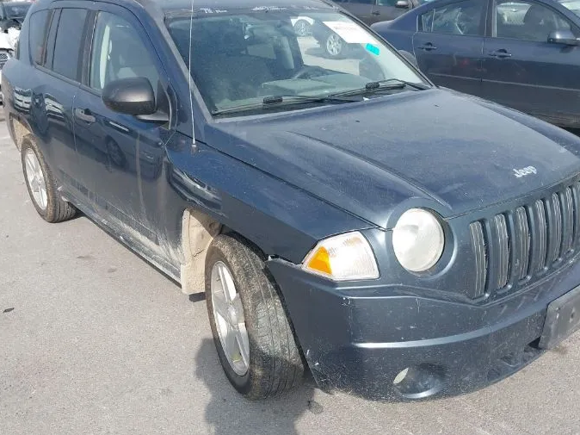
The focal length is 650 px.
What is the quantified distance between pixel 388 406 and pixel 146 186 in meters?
1.68

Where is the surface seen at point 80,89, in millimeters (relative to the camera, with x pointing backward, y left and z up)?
(-4183, 1363, 834)

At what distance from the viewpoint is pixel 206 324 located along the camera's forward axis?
12.6 ft

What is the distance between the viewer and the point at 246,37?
3644mm

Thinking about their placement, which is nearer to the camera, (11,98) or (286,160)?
(286,160)

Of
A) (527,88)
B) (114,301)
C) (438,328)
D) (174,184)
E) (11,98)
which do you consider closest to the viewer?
(438,328)

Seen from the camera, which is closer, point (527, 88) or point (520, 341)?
point (520, 341)

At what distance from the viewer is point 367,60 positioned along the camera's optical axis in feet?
13.3

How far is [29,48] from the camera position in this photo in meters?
5.22

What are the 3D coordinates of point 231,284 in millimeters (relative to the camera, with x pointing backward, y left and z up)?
(-3049, 273, -315)

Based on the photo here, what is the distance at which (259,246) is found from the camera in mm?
2733

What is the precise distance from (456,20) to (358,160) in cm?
584

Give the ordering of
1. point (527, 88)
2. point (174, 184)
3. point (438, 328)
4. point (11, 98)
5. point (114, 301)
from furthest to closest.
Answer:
point (527, 88) → point (11, 98) → point (114, 301) → point (174, 184) → point (438, 328)

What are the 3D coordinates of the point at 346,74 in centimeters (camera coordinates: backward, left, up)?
(-387, -33, 85)

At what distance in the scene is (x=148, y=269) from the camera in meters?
4.59

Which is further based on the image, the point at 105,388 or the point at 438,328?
the point at 105,388

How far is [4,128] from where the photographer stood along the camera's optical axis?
31.1ft

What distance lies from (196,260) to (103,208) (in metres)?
1.09

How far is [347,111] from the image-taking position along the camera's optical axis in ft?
11.1

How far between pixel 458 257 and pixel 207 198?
115 cm

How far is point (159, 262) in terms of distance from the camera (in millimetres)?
3711

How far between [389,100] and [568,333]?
1.53m

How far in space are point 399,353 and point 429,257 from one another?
38cm
